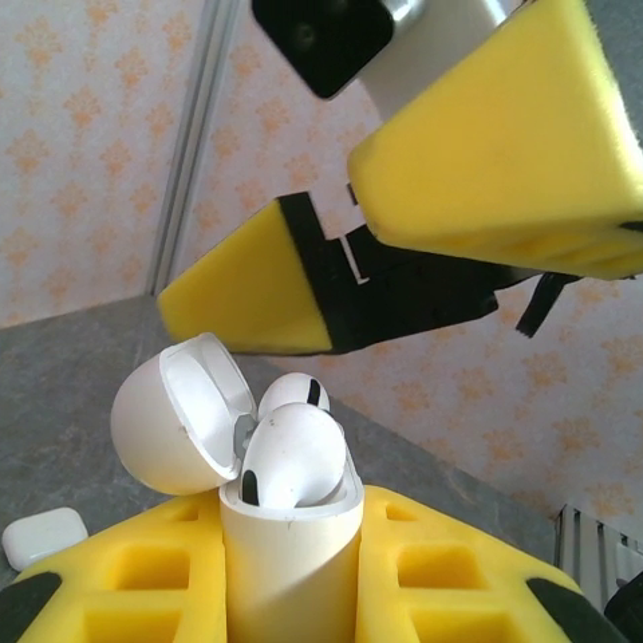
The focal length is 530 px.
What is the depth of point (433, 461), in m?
0.705
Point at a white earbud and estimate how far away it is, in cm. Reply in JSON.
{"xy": [295, 458], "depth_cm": 7.4}
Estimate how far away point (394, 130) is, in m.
0.075
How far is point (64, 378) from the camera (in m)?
0.628
